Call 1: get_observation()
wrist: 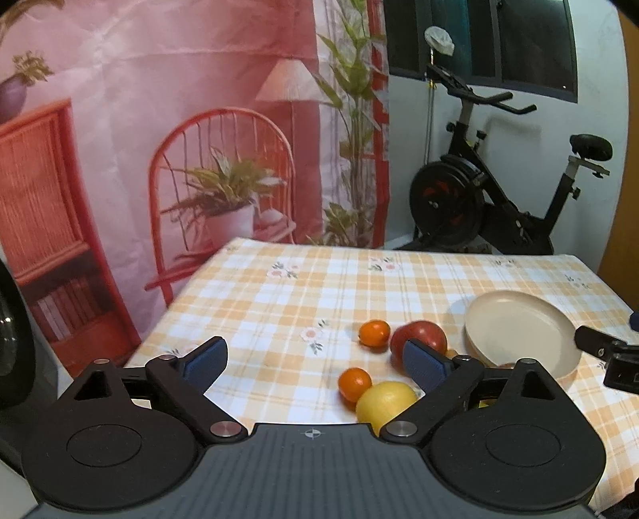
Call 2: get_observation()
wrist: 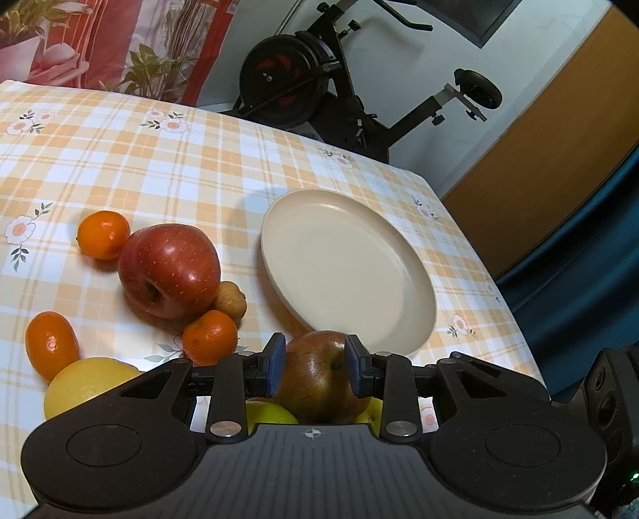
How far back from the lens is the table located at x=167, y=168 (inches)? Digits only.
10.4
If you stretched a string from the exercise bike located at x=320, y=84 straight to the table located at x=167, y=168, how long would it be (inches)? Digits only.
42.1
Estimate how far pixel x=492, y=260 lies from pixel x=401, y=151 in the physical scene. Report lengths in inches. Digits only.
29.8
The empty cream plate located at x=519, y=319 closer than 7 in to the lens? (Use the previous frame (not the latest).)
No
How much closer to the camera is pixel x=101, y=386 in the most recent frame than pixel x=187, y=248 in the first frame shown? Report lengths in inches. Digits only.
21.5
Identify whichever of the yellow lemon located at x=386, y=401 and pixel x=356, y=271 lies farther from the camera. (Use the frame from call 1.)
pixel x=356, y=271
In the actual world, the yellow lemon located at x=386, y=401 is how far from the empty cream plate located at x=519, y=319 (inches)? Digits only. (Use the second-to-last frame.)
11.4
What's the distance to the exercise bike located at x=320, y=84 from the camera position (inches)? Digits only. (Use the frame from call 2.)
42.4
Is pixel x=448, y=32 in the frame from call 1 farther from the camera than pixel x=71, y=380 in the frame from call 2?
Yes
